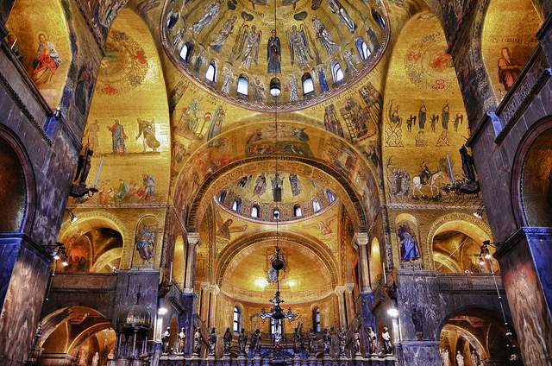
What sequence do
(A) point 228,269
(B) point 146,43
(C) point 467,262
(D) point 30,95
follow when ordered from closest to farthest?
(D) point 30,95, (B) point 146,43, (C) point 467,262, (A) point 228,269

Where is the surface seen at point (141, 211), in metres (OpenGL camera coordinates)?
(-5.71, -1.19, -18.30)

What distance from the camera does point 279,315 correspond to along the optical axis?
13.9m

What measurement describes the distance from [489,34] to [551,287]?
5648mm

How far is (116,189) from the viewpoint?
18484mm

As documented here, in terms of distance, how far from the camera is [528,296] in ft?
24.9

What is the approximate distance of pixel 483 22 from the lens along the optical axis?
9.56 metres

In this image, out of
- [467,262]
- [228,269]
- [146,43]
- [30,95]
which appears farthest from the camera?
[228,269]

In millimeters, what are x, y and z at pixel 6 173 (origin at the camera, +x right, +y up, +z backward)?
(-5069, 170, -8133)

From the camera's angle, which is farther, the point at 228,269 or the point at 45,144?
the point at 228,269

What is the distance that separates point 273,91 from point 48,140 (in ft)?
42.4

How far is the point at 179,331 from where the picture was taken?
19.3 m

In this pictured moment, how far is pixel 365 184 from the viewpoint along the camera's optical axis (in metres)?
20.2

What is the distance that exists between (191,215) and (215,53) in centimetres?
781

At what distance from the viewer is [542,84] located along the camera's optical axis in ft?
23.5

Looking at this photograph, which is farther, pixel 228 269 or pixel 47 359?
pixel 228 269

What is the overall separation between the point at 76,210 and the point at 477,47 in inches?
631

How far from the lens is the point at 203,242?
89.1ft

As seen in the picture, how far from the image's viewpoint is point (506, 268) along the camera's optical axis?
8359 millimetres

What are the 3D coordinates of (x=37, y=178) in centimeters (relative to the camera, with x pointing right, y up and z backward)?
(-465, 9, -844)

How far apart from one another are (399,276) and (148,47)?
12.7m

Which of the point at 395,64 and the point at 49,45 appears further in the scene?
the point at 395,64

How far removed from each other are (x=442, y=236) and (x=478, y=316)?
16.8ft
